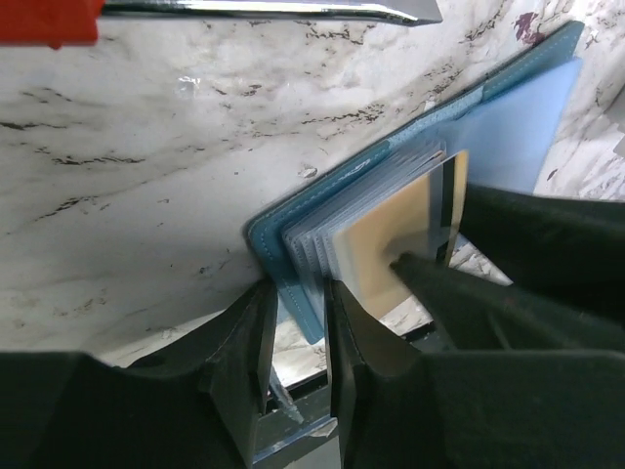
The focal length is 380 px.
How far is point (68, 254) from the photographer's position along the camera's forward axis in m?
0.094

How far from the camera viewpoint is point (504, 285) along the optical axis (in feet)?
0.426

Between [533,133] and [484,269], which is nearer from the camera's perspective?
[533,133]

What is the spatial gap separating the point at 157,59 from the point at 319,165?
0.195 feet

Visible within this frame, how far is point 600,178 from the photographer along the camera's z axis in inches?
13.37

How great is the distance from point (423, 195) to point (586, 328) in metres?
0.067

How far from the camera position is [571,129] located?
9.01 inches

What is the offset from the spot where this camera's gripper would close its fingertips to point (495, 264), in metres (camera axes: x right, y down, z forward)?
(0.092, -0.007, 0.031)

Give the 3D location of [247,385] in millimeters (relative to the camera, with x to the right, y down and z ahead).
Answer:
(-17, 36, 93)

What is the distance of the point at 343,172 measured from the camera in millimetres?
131

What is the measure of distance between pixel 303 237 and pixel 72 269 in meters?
0.066

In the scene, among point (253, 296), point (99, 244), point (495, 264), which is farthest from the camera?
point (495, 264)

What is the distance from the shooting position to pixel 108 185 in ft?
0.292

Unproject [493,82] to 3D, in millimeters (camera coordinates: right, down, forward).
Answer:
(69, -61, 147)

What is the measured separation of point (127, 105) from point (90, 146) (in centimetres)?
1.2

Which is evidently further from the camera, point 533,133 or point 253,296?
point 533,133

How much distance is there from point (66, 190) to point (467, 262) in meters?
0.253

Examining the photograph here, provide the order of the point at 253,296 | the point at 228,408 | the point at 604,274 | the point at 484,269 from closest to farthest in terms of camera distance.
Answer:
the point at 228,408, the point at 253,296, the point at 604,274, the point at 484,269

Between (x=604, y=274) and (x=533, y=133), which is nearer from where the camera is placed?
(x=604, y=274)

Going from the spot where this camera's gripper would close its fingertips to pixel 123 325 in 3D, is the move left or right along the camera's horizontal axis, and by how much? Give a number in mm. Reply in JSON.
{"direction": "left", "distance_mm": 54}

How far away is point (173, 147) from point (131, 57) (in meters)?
0.022

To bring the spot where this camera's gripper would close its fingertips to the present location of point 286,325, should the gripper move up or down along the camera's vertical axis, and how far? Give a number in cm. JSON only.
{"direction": "down", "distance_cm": 2.2}

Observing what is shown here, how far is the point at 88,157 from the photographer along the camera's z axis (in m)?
0.082

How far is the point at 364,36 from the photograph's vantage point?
0.103m

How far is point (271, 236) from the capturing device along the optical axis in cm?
13.0

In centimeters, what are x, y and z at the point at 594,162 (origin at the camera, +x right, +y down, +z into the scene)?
(22.1, -6.1, 30.1)

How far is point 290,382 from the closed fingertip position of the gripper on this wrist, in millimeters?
105
